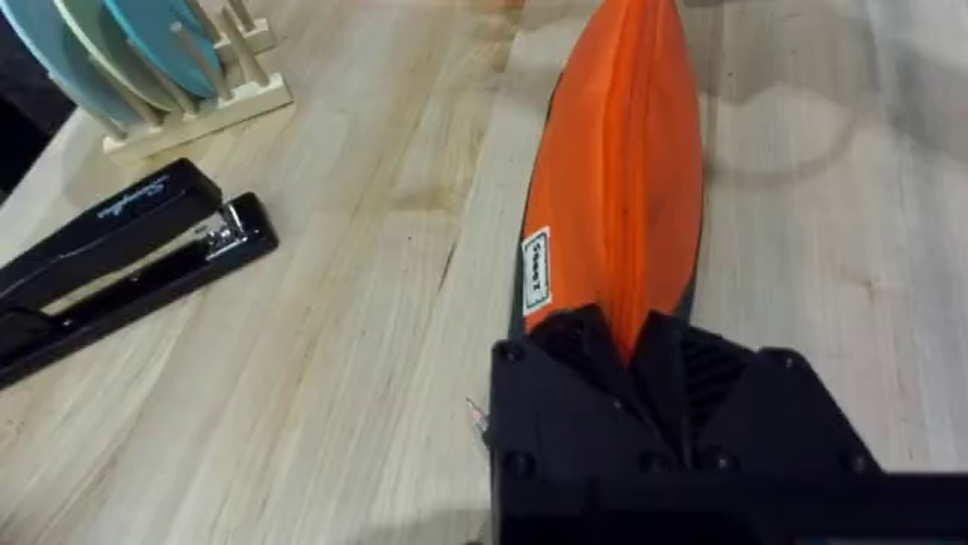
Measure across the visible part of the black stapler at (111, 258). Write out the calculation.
Real size ≈ 6.6 cm
Endpoints: (88, 211), (141, 316)
Size in pixels = √((141 - 88)² + (316 - 211)²) = 118 px
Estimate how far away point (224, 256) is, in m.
0.312
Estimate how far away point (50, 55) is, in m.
0.300
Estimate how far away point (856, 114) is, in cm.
31.8
